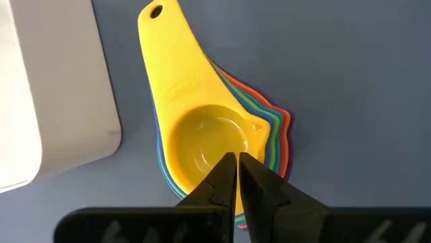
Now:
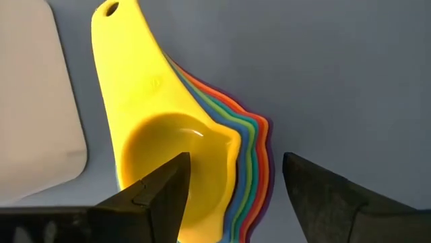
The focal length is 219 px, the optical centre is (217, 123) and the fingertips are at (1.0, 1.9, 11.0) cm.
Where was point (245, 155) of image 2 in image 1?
[270, 141]
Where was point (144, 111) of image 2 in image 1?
[188, 102]
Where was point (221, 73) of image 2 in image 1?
[246, 65]
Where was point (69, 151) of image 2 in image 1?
[108, 130]
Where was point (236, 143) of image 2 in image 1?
[266, 131]
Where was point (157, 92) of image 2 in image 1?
[200, 87]
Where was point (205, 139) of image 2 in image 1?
[238, 126]
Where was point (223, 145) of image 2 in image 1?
[254, 131]
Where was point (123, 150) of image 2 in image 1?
[169, 134]
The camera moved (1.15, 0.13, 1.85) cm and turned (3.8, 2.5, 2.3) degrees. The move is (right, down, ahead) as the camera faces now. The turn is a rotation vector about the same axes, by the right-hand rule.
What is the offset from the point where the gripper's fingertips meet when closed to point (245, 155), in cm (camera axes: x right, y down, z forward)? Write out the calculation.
Same point in image 1: (270, 141)
Lens distortion: small
With the camera's turn undone = (270, 141) rotated by (-3.8, -2.5, -2.3) degrees = (261, 154)
Shift in x = 261 - 245 = 16 px
Pixels from centre = 261 - 217 = 44 px
Depth = (focal length * move right - pixels from centre * move ahead) / shift = (219 * 1.15 - 44 * 1.85) / 16 = (251.85 - 81.4) / 16 = 170.45 / 16 = 10.7 cm
Right of the camera = (x - centre x) * depth / focal length = (245 - 217) * 10.7 / 219 = 1.4 cm
Down from the camera = (y - centre y) * depth / focal length = (155 - 123) * 10.7 / 219 = 1.6 cm
From the fingertips = (right, down, depth) - fingertips = (1.4, 1.6, 10.7) - (1.0, 1.9, 11.0) = (0.4, -0.3, -0.3) cm
Would the fingertips close on that exact spot? yes
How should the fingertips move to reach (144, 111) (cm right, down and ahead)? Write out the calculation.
Same point in image 1: (188, 102)
Lens distortion: small
With the camera's turn undone = (188, 102) rotated by (-3.8, -2.5, -2.3) degrees = (178, 118)
Shift in x = 178 - 144 = 34 px
Pixels from centre = 178 - 217 = -39 px
Depth = (focal length * move right - pixels from centre * move ahead) / shift = (219 * 1.15 - (-39) * 1.85) / 34 = (251.85 - (-72.15)) / 34 = 324 / 34 = 9.5 cm
Right of the camera = (x - centre x) * depth / focal length = (144 - 217) * 9.5 / 219 = -3.2 cm
Down from the camera = (y - centre y) * depth / focal length = (111 - 123) * 9.5 / 219 = -0.5 cm
From the fingertips = (right, down, depth) - fingertips = (-3.2, -0.5, 9.5) - (1.0, 1.9, 11.0) = (-4.2, -2.4, -1.5) cm
Would the fingertips close on that exact spot? no
